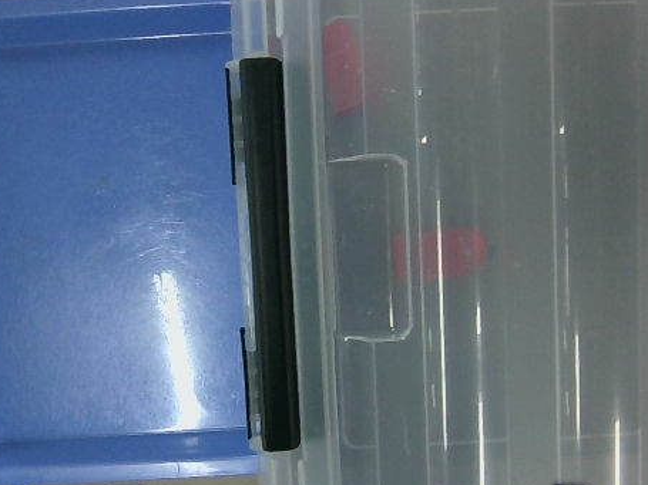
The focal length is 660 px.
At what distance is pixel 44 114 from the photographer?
458 mm

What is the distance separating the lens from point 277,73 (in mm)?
293

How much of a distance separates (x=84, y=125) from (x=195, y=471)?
0.26 meters

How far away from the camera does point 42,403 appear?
472 mm

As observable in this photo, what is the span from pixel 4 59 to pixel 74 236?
13.2 centimetres

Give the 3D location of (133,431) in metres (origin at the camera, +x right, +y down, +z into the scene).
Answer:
(-0.139, 0.138, 0.475)

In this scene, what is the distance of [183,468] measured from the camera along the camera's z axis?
1.500 feet

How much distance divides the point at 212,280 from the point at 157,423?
0.11 m

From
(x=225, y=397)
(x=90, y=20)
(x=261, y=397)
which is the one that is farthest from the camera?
(x=225, y=397)

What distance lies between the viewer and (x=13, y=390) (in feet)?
1.55

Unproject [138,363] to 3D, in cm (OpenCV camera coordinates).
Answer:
(-13.4, 8.8, 47.1)

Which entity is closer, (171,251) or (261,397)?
(261,397)

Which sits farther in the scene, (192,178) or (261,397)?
(192,178)

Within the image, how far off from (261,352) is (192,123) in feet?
0.72

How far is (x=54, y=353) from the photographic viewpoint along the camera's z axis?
46.9cm

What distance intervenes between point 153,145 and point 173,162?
0.02 m

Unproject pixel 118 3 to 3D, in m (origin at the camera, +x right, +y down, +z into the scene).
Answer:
(-0.135, -0.158, 0.432)

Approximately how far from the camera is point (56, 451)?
0.47 metres

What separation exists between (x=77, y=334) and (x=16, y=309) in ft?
0.16

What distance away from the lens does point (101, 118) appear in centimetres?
45.9

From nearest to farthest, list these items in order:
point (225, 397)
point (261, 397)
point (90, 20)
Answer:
1. point (261, 397)
2. point (90, 20)
3. point (225, 397)

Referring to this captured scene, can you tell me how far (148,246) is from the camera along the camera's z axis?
46.5 centimetres

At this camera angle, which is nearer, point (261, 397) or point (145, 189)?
point (261, 397)
